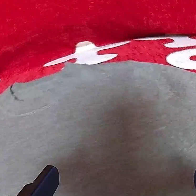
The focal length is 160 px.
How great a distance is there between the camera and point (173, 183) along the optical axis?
4.71 inches

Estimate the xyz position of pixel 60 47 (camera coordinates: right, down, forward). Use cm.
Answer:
(-7.8, -10.4, 31.6)

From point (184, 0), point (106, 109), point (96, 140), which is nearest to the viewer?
point (96, 140)

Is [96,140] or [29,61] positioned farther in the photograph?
[29,61]

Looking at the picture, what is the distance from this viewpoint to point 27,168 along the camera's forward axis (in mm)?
172

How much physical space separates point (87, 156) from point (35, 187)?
8.8cm

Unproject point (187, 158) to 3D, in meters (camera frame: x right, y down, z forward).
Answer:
(0.085, 0.057, 0.130)

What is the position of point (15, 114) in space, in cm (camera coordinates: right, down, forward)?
(-13.6, 2.2, 24.1)

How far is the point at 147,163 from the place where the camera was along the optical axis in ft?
0.459

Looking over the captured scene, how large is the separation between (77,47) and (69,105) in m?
0.159

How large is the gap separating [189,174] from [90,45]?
0.289 meters

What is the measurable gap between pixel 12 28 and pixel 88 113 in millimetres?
225

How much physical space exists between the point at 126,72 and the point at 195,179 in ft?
0.552

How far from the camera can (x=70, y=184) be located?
0.146 m

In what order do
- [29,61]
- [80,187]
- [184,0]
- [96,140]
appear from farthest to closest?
[29,61] → [184,0] → [96,140] → [80,187]

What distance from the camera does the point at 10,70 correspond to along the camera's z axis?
35.0 centimetres

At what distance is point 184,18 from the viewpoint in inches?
9.75

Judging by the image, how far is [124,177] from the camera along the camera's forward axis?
13.8 centimetres

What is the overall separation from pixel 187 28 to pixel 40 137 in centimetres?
31.9

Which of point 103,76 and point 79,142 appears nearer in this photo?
point 79,142

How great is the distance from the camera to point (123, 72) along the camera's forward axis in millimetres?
227

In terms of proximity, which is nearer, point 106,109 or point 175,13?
point 106,109

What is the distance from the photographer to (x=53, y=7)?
9.42 inches
